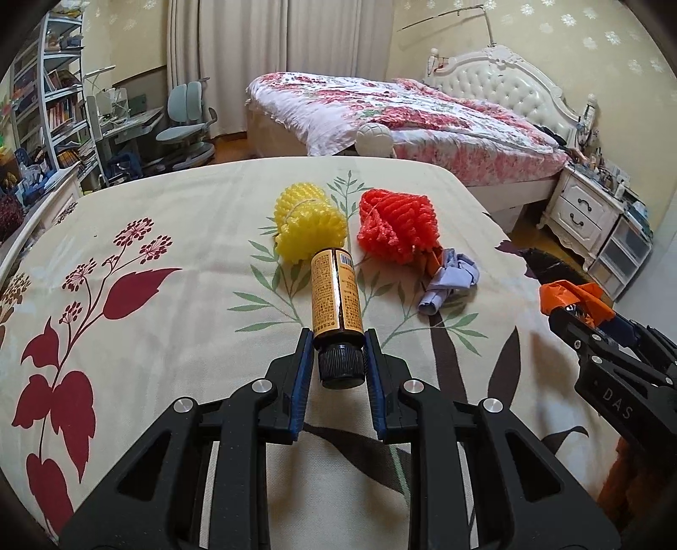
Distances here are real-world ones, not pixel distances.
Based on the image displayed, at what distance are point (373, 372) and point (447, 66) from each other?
123.77 inches

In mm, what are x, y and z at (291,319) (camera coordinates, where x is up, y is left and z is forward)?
(-31, 32, 170)

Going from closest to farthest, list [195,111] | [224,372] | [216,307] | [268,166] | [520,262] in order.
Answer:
[224,372]
[216,307]
[520,262]
[268,166]
[195,111]

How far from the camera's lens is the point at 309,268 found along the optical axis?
0.204 m

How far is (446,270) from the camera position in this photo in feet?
0.605

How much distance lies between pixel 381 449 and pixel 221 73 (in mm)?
2947

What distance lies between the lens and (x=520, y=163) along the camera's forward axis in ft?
3.048

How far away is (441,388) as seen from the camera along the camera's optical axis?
0.141 m

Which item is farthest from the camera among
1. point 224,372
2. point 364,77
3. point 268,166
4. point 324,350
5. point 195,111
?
point 364,77

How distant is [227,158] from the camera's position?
202.9 cm

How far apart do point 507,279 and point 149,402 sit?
0.307 metres

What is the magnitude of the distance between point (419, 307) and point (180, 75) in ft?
9.476

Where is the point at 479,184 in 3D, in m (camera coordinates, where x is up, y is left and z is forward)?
(0.357, -0.561, 0.902)

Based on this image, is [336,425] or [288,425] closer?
[288,425]

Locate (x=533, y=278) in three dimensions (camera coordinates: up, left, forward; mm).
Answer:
(-5, -207, 224)

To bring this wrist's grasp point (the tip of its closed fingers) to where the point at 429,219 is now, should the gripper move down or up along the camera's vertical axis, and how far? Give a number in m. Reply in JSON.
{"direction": "up", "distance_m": 0.071}

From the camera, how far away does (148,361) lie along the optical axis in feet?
0.441

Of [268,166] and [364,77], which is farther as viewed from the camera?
[364,77]

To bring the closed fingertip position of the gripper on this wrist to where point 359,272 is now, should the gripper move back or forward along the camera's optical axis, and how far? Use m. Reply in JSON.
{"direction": "forward", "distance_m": 0.074}

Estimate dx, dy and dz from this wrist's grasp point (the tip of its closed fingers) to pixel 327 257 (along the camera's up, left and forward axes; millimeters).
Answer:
(43, 6, 6)

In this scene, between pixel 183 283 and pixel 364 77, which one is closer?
pixel 183 283

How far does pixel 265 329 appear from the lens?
0.535 ft

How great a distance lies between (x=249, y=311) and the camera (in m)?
0.172

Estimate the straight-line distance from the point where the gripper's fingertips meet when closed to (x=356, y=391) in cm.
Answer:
3.5

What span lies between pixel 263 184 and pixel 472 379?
0.305 meters

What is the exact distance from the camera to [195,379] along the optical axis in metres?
0.133

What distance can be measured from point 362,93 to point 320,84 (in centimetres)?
62.8
